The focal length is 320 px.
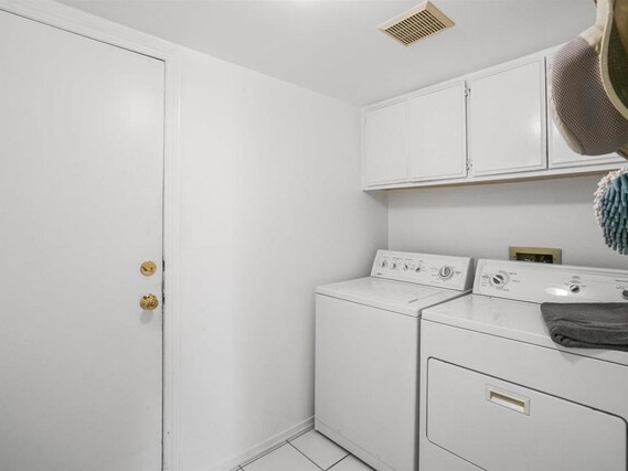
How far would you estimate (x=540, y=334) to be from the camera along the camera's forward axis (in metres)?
1.15

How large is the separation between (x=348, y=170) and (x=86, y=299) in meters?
1.69

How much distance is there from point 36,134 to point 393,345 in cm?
175

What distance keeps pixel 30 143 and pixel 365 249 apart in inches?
76.5

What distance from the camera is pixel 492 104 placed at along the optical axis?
1685 millimetres

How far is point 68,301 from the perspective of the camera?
4.37ft

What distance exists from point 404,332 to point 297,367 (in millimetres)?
826

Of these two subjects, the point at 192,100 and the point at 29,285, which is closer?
the point at 29,285

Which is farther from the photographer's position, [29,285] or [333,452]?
[333,452]

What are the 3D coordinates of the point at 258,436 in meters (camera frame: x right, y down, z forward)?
(-0.31, 1.15, 1.86)

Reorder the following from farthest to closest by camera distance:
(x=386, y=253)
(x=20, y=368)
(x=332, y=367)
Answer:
1. (x=386, y=253)
2. (x=332, y=367)
3. (x=20, y=368)

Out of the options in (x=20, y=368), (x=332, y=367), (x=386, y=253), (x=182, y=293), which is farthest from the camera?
(x=386, y=253)

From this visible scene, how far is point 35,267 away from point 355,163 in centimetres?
187

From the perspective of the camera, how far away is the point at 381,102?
2236 millimetres

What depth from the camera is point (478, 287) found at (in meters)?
1.80

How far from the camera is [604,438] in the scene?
102 centimetres

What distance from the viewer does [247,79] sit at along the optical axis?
180cm

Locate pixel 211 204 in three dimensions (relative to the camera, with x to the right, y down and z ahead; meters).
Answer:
(-0.53, -0.16, 1.68)

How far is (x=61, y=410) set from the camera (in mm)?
1313

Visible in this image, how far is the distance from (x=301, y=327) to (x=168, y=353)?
31.2 inches

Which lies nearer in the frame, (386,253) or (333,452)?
(333,452)

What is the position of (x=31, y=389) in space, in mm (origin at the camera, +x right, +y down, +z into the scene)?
(-1073, 588, 1258)

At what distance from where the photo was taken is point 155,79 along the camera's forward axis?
1521 mm
